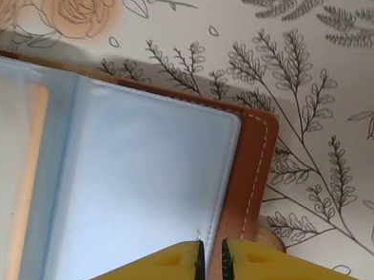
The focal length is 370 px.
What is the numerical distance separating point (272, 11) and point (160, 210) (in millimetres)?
80

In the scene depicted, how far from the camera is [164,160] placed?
13.0 centimetres

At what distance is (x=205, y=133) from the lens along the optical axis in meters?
0.13

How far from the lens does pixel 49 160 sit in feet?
0.45

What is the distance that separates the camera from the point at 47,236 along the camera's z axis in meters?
0.14

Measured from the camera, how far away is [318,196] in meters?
0.13

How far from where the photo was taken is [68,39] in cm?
14.2

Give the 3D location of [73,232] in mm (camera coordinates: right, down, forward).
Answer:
(-41, 33, 140)

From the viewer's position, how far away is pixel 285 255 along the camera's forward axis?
80mm

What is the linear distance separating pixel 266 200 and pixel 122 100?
63 mm

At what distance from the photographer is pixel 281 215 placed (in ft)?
0.44

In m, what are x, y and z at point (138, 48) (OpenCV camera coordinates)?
(-0.018, -0.034, 0.138)

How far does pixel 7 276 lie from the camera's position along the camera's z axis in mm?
146

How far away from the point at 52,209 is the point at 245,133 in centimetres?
7.5

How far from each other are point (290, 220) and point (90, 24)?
0.10 meters

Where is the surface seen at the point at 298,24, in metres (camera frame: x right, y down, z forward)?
(0.039, -0.040, 0.126)
